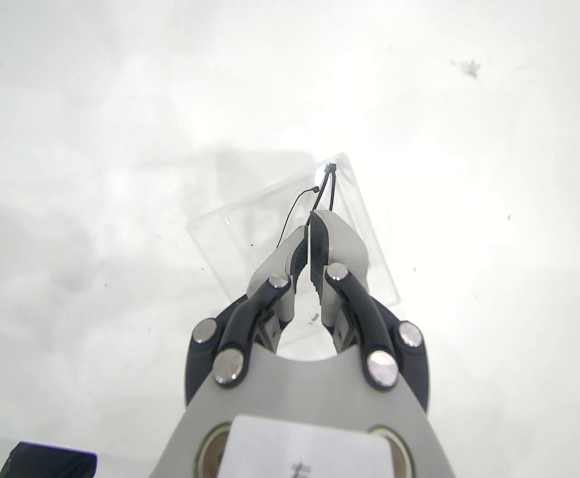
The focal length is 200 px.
which one closer to camera, point <184, 434> or point <425, 206>?
A: point <425, 206> B: point <184, 434>
B: point <184, 434>
In this picture, how far from the camera is the table at <114, 114>?
A: 198 mm B: 132 mm
B: 132 mm
I'm wondering how far point <425, 206> is from the table at <114, 114>.
A: 223 mm B: 139 mm
A: 223 mm
